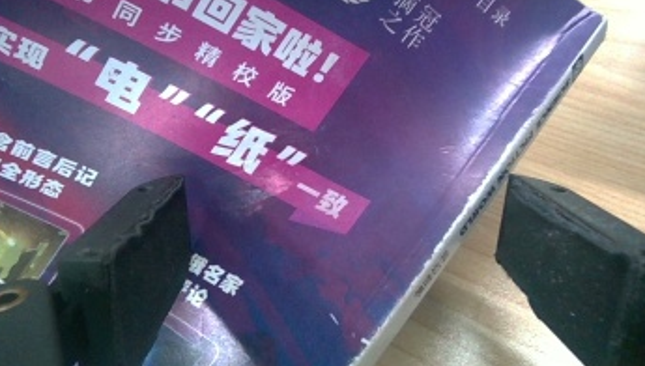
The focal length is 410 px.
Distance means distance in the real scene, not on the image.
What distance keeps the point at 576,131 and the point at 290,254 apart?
124mm

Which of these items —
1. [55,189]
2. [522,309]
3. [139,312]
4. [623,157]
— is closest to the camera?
[139,312]

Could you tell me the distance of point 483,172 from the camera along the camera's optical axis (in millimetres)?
96

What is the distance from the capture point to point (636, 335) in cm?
6.0

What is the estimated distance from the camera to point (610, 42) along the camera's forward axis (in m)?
0.178

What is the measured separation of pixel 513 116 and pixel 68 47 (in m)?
0.107

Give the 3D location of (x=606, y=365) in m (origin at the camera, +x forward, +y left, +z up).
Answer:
(0.063, -0.043, -0.027)

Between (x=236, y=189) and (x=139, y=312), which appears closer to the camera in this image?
(x=139, y=312)

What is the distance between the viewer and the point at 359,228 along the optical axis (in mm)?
97

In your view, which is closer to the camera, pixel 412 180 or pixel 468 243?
pixel 412 180

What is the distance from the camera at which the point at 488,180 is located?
95 millimetres

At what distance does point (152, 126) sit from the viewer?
0.095m

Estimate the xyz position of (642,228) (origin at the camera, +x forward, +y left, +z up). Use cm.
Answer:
(12.9, -9.9, -1.4)

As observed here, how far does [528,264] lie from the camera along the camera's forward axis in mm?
77

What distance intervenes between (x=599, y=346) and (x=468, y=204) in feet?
0.120

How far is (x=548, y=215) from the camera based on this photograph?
0.071 m

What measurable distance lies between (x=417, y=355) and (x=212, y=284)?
0.213 ft

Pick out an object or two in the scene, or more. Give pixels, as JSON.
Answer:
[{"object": "cover", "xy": [193, 118]}]
